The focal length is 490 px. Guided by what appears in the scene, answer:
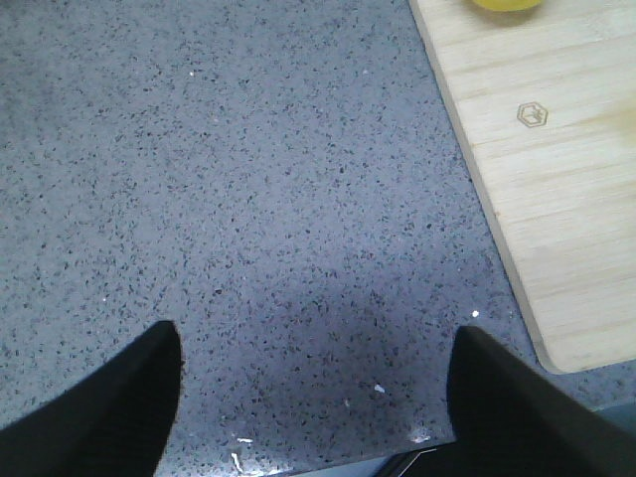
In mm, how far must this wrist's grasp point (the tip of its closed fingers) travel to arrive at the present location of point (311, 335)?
151

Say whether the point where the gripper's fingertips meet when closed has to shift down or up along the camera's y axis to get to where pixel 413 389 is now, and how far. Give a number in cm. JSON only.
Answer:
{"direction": "down", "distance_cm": 5.4}

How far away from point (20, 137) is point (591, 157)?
1.130ft

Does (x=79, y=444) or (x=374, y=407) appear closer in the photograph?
(x=79, y=444)

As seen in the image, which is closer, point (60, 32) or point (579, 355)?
point (579, 355)

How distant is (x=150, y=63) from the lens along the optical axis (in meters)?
0.331

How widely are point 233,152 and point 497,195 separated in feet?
0.518

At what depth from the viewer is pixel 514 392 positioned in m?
0.084

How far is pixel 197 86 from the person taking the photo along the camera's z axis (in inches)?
12.72

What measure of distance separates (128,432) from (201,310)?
19.3 centimetres

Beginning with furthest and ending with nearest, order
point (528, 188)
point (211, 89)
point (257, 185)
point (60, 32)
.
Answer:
point (60, 32) > point (211, 89) > point (257, 185) > point (528, 188)

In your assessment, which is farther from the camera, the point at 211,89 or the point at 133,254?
the point at 211,89

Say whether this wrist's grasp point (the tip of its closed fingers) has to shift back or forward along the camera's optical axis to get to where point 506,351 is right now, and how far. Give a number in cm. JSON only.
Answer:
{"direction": "back", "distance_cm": 2.0}

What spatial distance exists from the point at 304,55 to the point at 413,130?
3.56 inches

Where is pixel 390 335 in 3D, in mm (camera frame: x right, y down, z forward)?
(38, 62, 262)

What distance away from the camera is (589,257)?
25.4 centimetres

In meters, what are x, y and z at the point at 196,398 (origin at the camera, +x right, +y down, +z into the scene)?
(-0.064, 0.094, 0.257)

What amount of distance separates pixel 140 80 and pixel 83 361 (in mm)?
179

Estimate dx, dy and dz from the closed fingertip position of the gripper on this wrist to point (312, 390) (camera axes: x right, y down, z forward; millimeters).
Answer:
(-3, 56, 139)

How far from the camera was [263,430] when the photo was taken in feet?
0.820

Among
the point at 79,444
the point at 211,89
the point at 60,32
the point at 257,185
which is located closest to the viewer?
the point at 79,444

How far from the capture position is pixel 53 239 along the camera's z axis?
292 millimetres

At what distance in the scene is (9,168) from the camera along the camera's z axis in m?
0.309

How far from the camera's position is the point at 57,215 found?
29.7 centimetres

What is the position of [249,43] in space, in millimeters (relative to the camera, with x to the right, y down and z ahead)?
(-46, -119, 333)

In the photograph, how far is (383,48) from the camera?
12.83 inches

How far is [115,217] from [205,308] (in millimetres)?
80
